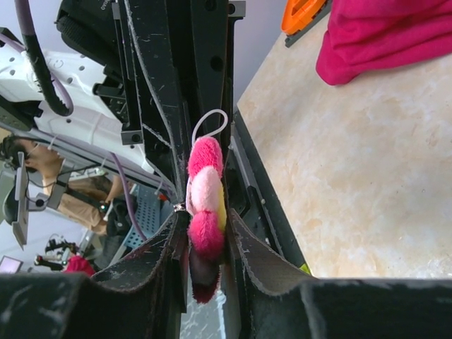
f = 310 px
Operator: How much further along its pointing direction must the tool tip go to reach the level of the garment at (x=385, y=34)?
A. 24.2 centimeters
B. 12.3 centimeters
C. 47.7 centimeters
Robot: A
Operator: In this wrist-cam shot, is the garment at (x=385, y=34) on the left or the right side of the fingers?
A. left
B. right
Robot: B
